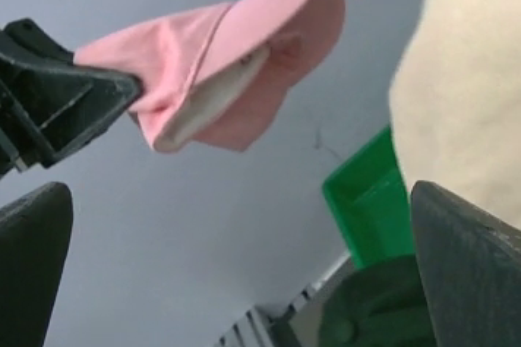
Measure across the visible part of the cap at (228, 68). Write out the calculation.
Physical size ≈ 14.8 cm
Endpoints: (131, 112), (342, 18)
Size in the image = sqrt((342 - 131)^2 + (112 - 18)^2) = 231 px
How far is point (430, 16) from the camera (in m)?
0.20
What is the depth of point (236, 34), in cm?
33.5
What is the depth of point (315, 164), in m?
0.88
